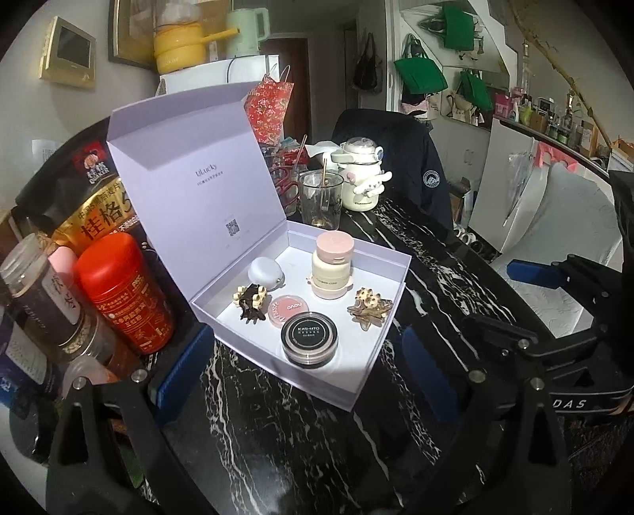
> To hide the part of the lilac gift box at (x=190, y=163), which half of the photo should you cover, the left or right?
left
> If the lilac gift box at (x=190, y=163) gets towed away from the middle of the image, which side goes first, left or right?
left
